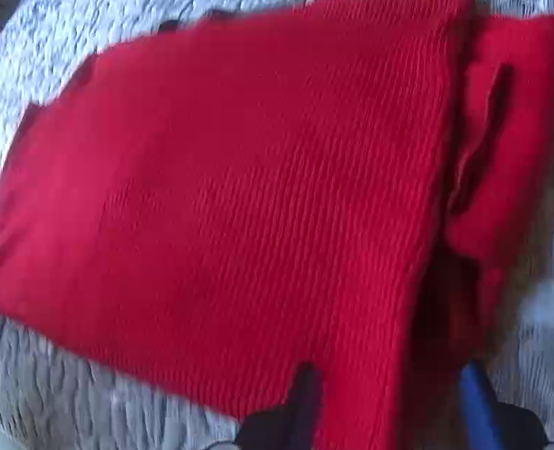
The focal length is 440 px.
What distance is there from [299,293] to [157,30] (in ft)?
1.070

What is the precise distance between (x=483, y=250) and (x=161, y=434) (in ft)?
0.618

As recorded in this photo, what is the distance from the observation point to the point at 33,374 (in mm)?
282

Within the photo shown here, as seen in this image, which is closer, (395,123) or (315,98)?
(395,123)

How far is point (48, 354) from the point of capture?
278 millimetres

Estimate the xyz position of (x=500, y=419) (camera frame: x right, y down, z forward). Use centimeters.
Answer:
(4.8, 4.4, 8.0)

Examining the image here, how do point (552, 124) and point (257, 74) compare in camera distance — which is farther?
point (257, 74)

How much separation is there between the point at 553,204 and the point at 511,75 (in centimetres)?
6.5

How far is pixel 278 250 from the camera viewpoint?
7.75 inches

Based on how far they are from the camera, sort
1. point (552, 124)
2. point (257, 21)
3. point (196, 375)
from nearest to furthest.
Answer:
point (552, 124)
point (196, 375)
point (257, 21)

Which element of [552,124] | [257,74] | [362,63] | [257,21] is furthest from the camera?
[257,21]

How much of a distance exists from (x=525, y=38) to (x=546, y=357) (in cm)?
15.6

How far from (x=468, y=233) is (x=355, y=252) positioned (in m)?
0.047

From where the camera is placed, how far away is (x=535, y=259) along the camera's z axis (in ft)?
0.501

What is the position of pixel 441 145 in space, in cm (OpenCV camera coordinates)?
(6.6, -3.4, 16.8)

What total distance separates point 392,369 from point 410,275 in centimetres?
3.5

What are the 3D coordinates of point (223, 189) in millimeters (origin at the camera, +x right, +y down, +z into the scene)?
(-28, -19, 228)

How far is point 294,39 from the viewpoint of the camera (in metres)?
0.272

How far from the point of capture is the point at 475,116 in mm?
171

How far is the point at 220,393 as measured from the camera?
18.5 centimetres

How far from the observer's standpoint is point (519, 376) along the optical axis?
140 millimetres

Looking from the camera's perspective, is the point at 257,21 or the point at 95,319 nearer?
the point at 95,319

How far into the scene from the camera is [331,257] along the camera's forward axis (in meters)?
0.181
